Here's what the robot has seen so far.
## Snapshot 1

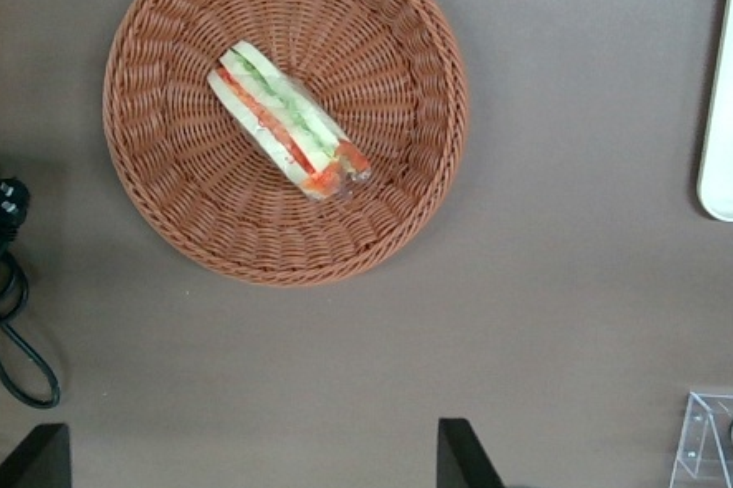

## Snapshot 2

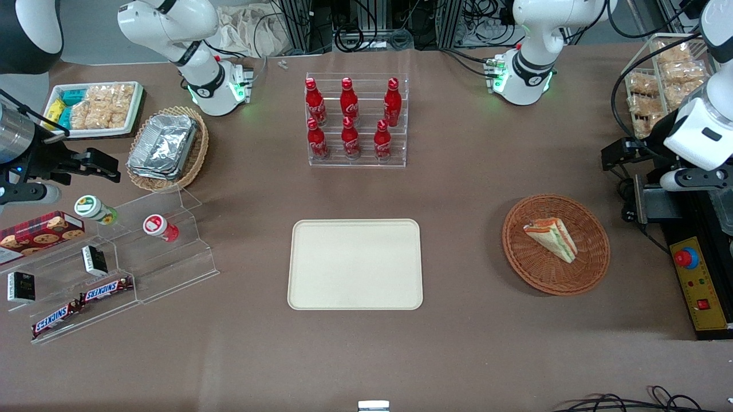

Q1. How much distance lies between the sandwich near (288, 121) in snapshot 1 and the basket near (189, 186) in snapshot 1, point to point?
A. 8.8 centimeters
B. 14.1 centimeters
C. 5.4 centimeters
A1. B

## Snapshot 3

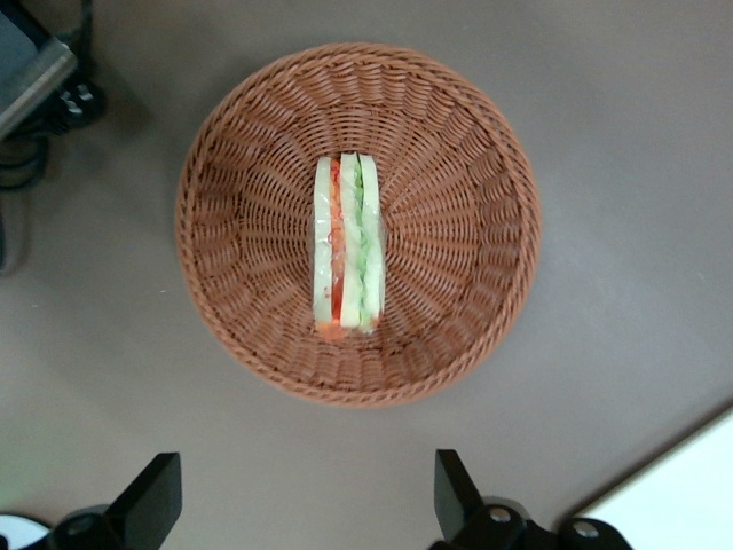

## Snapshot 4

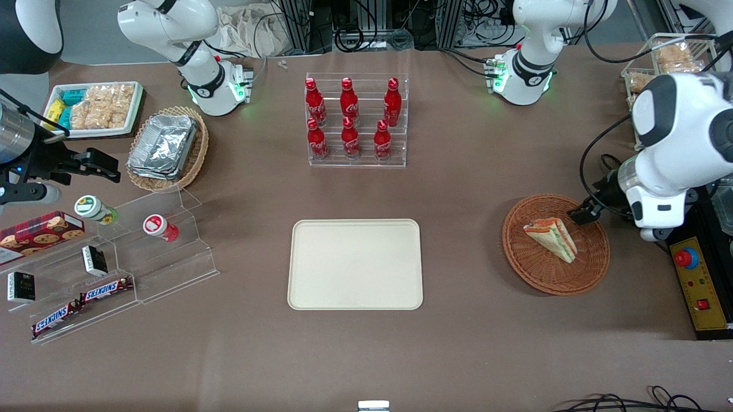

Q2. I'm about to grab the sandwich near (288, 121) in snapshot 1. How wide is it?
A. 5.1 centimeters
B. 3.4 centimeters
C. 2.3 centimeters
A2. A

